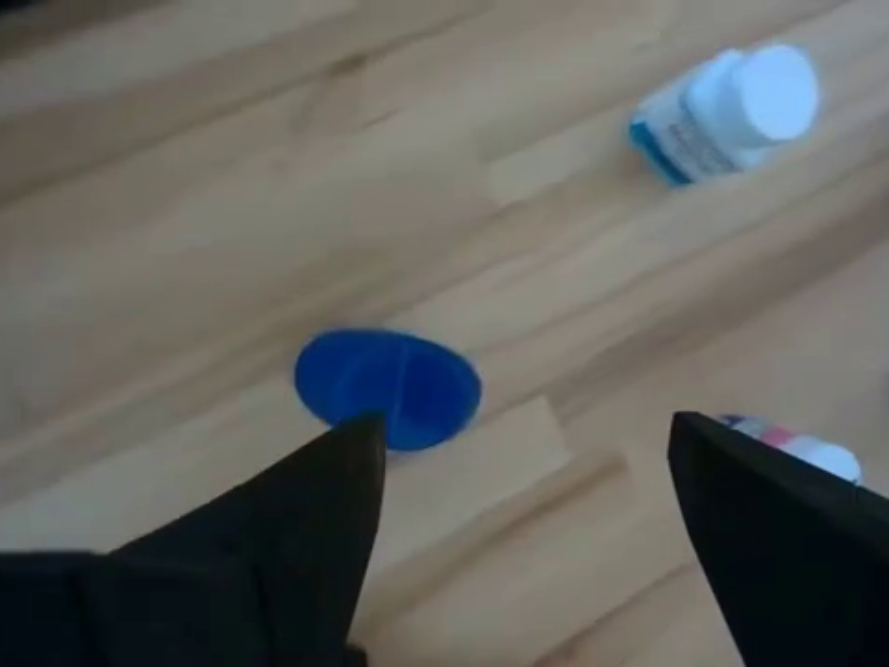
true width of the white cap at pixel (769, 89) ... 4 centimetres
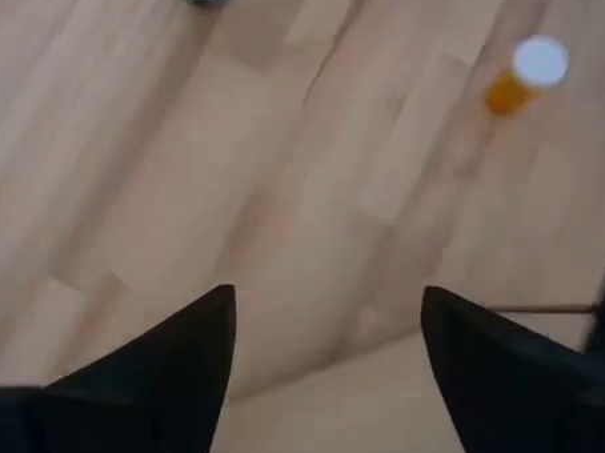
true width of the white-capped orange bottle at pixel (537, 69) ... 4 centimetres
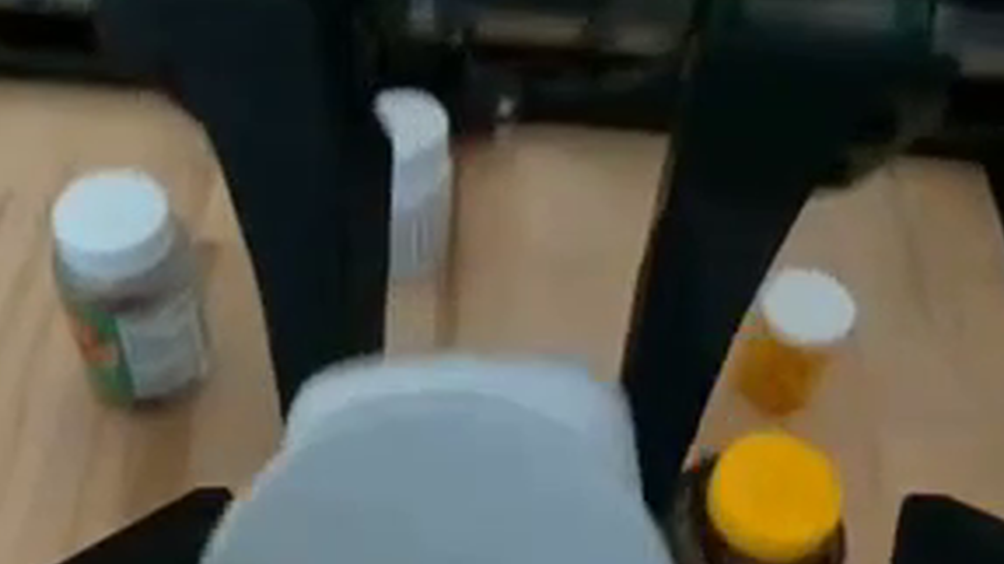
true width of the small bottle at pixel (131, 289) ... 6 centimetres
